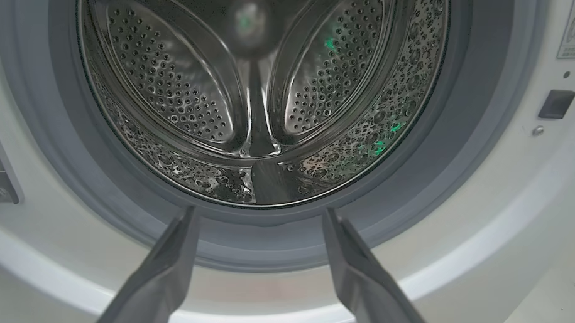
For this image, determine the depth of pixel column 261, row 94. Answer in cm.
Depth: 54.0cm.
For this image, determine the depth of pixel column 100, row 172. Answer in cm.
Depth: 19.4cm.
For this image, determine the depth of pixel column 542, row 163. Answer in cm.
Depth: 24.3cm.
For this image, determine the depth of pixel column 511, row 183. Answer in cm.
Depth: 25.0cm.
